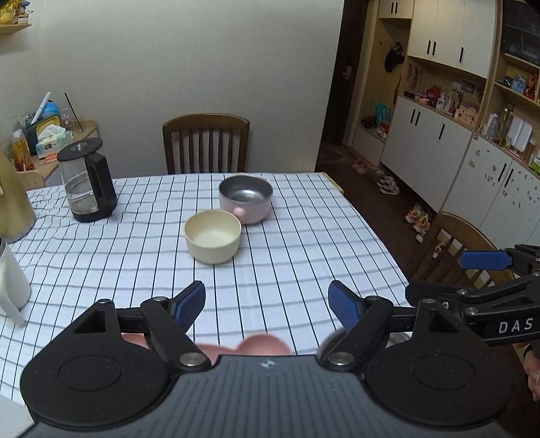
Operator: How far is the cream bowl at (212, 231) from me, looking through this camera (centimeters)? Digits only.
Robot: 52.3
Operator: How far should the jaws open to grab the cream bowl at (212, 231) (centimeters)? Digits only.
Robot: 10.9
